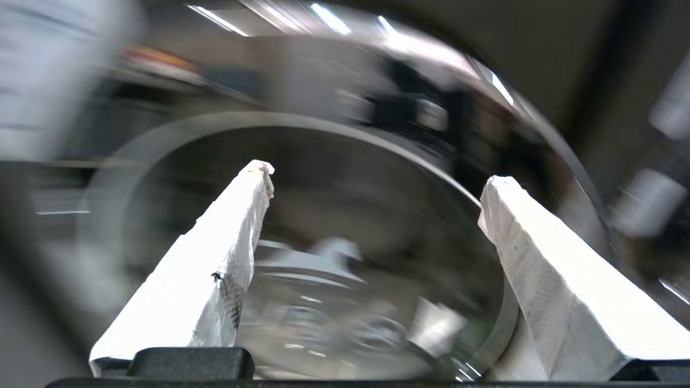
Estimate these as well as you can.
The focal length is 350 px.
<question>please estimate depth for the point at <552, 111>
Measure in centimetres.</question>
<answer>43.4 centimetres</answer>
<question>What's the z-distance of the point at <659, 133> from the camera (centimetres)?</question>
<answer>46.7 centimetres</answer>
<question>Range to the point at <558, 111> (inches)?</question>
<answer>17.3 inches</answer>
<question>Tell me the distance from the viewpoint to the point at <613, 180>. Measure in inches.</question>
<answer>20.0 inches</answer>
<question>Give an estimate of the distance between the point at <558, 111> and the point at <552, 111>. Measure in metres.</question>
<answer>0.011 metres</answer>
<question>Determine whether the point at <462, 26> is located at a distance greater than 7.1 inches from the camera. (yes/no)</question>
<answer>yes</answer>
